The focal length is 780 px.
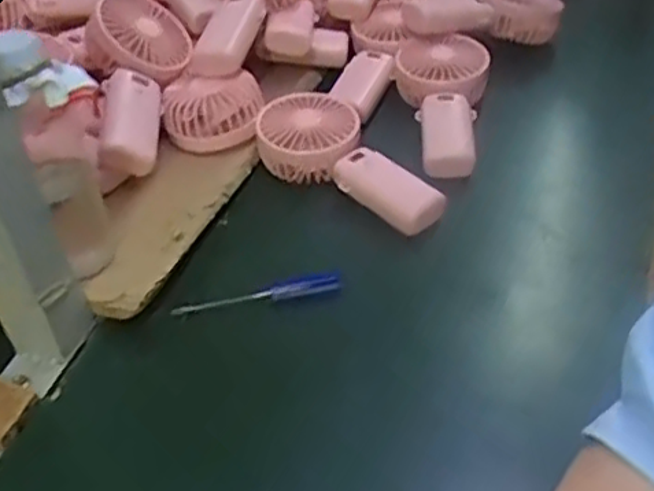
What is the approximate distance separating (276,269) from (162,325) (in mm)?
94

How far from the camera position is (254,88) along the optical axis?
683 millimetres

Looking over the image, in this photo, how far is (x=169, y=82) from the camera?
0.685 m

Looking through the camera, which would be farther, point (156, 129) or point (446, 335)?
point (156, 129)

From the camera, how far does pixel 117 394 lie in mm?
523

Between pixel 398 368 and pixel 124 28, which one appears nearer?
pixel 398 368

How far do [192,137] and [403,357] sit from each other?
263 mm

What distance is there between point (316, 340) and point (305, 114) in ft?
0.690

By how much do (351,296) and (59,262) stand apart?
20.3 centimetres

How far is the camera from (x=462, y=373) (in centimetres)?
52.5

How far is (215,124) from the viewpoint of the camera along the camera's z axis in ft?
2.155

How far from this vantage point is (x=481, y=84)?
73.4cm

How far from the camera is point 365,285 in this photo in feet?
1.899

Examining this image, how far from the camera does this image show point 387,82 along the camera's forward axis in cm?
73.6

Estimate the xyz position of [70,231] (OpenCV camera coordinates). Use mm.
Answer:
(-170, -9, 528)

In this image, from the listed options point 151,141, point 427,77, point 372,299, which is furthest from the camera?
point 427,77

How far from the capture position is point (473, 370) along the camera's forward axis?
52.6 cm

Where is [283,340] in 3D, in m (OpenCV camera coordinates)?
(-0.031, 0.067, 0.553)

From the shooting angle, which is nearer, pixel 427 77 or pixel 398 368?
pixel 398 368

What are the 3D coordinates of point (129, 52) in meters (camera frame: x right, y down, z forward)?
(-0.162, -0.159, 0.654)

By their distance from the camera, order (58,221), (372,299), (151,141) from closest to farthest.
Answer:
(58,221), (372,299), (151,141)

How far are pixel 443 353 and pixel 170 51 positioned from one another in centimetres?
35.8

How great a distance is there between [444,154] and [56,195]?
311 mm
